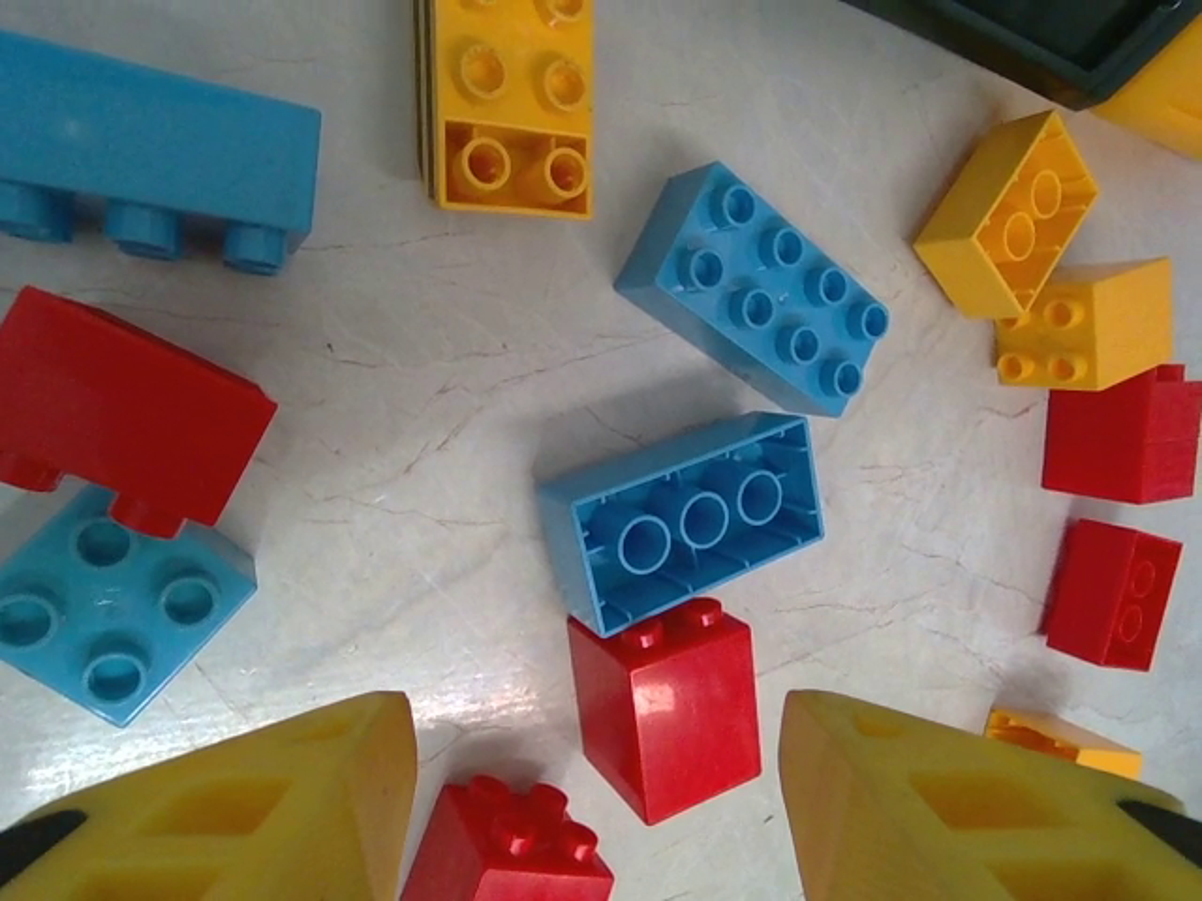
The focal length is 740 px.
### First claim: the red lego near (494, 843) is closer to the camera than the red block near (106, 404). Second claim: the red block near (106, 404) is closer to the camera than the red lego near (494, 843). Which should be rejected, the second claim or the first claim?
the first claim

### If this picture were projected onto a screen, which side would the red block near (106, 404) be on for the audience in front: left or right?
left

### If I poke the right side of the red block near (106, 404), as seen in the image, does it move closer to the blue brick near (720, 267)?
no

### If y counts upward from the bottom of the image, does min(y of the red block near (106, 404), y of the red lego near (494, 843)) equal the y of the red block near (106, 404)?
no

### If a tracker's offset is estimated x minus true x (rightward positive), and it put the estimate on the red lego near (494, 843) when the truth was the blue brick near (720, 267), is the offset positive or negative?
negative

